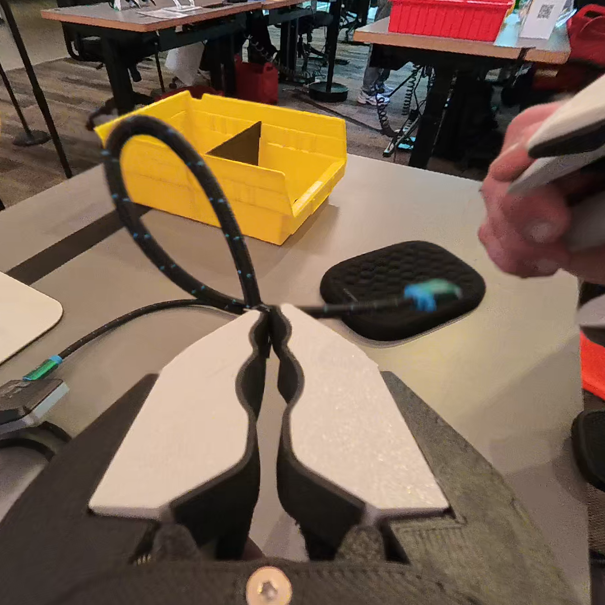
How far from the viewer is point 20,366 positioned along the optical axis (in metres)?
0.32

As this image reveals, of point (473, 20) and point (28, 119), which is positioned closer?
point (473, 20)

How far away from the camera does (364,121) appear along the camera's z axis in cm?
332.0

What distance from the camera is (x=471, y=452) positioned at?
0.07 m

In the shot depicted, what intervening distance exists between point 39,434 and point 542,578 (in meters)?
0.34

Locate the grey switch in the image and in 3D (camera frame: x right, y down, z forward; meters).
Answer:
(18,403), at (-0.201, 0.073, 0.232)

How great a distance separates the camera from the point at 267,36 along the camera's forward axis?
343.1cm

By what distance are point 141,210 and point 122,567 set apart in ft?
1.88

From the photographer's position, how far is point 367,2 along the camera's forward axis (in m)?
5.15

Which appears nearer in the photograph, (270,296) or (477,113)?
(270,296)

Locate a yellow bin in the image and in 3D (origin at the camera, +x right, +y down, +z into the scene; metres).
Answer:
(260, 197), at (-0.056, -0.122, 0.454)

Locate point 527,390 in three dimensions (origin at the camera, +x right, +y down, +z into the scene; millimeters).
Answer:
(206, 86, 352)

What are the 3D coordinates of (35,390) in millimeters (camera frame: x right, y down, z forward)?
(-198, 66, 246)

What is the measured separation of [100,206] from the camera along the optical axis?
1.804 feet

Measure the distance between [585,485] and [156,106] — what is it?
68.7cm

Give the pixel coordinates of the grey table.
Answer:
[424, 375]

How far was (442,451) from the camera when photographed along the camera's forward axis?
0.07 m

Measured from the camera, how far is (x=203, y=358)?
0.314 feet

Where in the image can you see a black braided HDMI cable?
(166, 169)

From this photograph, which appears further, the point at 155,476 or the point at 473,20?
the point at 473,20

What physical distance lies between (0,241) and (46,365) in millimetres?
280
